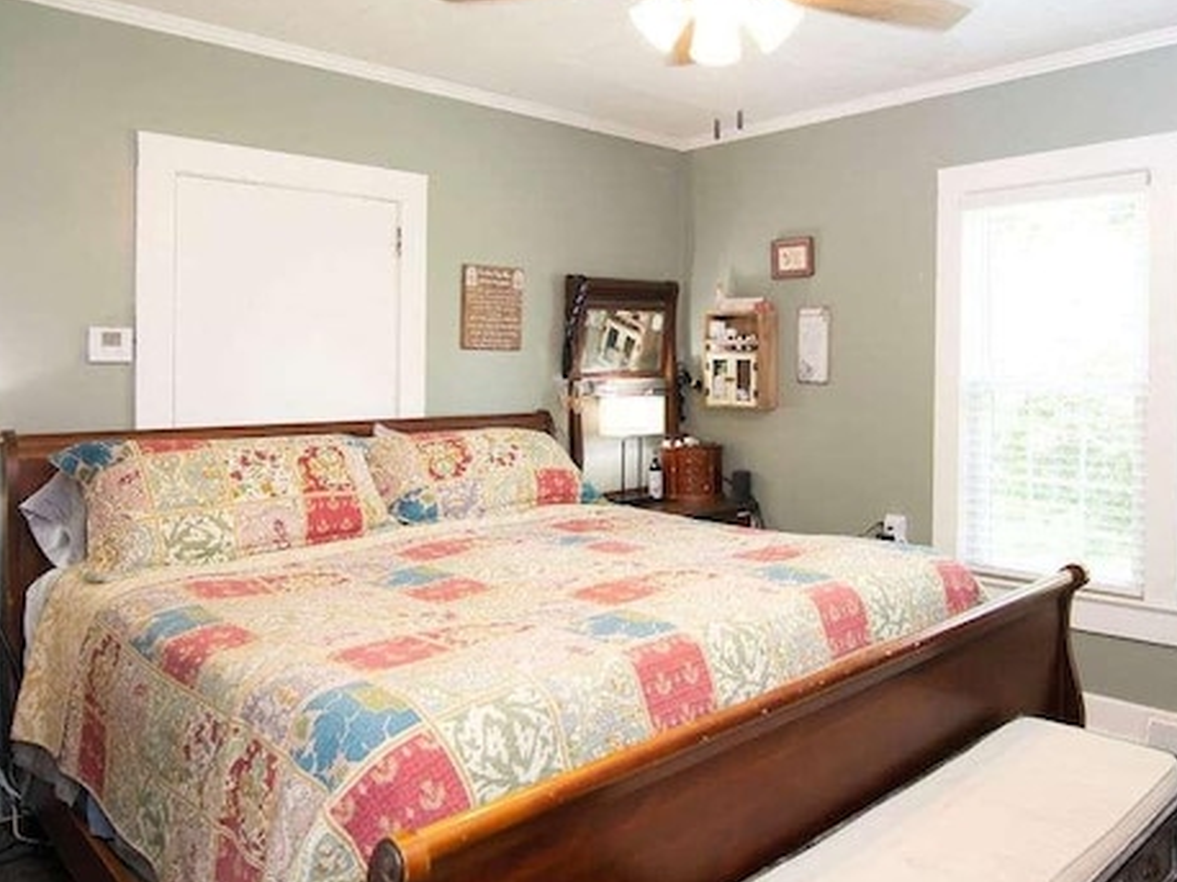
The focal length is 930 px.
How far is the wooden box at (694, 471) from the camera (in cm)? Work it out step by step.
Edge pixels: (662, 471), (721, 471)
True span ~ 28.9 cm
Span in pixels = 721 - 662 = 59 px
Distance from the camera = focal length * true span / span in pixels = 930 * 28.9 / 59 = 455.5 cm
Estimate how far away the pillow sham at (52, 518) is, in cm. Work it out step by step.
Edge pixels: (57, 470), (57, 568)
True span ~ 29.1 cm
Span in pixels = 568 - 470 = 98 px
Distance from the camera = focal length * true span / span in pixels = 930 * 29.1 / 98 = 276.2 cm
